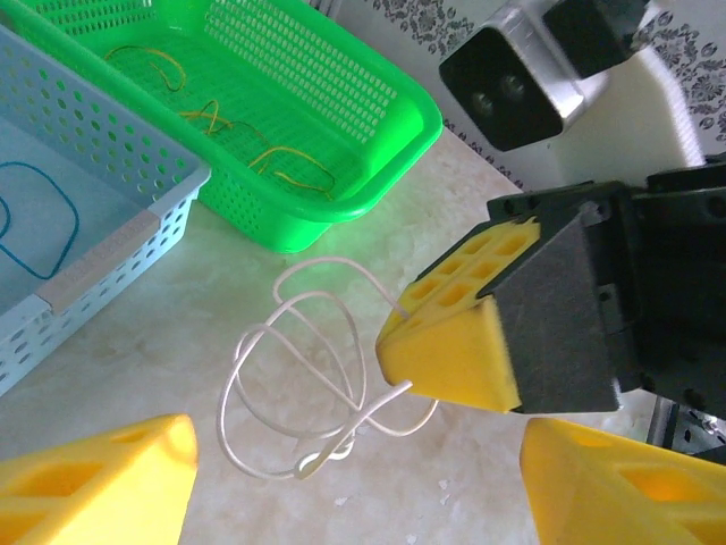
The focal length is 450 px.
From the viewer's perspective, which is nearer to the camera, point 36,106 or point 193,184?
point 193,184

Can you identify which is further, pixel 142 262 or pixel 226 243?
pixel 226 243

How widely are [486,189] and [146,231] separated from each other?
1.480ft

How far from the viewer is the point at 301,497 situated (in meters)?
0.287

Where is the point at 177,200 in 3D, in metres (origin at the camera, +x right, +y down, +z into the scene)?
(-0.113, -0.048, 0.283)

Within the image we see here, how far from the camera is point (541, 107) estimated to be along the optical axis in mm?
136

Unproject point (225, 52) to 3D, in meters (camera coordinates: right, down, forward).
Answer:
(-0.154, -0.265, 0.525)

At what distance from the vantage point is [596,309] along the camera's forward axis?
12.5 cm

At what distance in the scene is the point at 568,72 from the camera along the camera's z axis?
0.421 ft

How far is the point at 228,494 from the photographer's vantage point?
0.273 meters

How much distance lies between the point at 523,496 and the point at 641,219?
0.952ft

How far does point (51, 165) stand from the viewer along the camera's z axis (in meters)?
0.354

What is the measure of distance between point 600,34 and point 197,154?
0.850ft

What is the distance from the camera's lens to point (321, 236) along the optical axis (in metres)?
0.427

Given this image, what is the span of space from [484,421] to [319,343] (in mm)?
155

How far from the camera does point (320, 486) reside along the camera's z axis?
0.296 meters

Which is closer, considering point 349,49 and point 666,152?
point 666,152

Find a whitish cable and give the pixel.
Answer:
[297,380]
